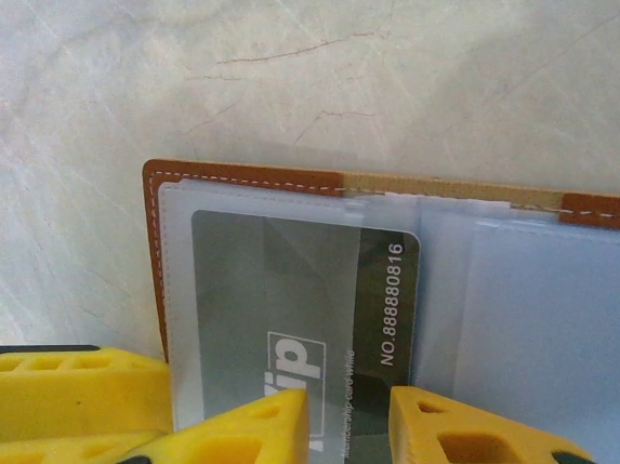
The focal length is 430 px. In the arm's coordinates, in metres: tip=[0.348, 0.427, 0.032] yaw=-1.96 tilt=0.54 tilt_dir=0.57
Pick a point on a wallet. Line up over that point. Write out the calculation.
Wallet: pixel (535, 306)
Spot straight below the gripper: (354, 404)
Error right in the picture ≈ 0.036 m
Error up in the picture ≈ 0.026 m
Picture right, in the arm's axes = (cos(yaw), sin(yaw)) = (cos(-1.96), sin(-1.96)) = (-0.379, -0.925)
Picture up, in the arm's axes = (-sin(yaw), cos(yaw)) = (0.925, -0.379)
Move = error right * picture right + error up * picture up = 0.036 * (-0.379, -0.925) + 0.026 * (0.925, -0.379) = (0.010, -0.043) m
New position = tip + move = (0.348, 0.427) + (0.010, -0.043) = (0.358, 0.384) m
Distance to move = sqrt(0.010^2 + (-0.043)^2) = 0.044 m
Already lined up (within 0.02 m)? 0.044 >= 0.02, so no
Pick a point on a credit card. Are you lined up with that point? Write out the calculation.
Credit card: pixel (306, 304)
Spot straight below the gripper: (354, 404)
Error right in the picture ≈ -0.010 m
Error up in the picture ≈ 0.023 m
Picture right, in the arm's axes = (cos(yaw), sin(yaw)) = (cos(-1.96), sin(-1.96)) = (-0.379, -0.925)
Picture up, in the arm's axes = (-sin(yaw), cos(yaw)) = (0.925, -0.379)
Move = error right * picture right + error up * picture up = -0.010 * (-0.379, -0.925) + 0.023 * (0.925, -0.379) = (0.025, 0.001) m
New position = tip + move = (0.348, 0.427) + (0.025, 0.001) = (0.373, 0.428) m
Distance to move = sqrt(0.025^2 + 0.001^2) = 0.025 m
Lined up (within 0.02 m)? 0.025 >= 0.02, so no
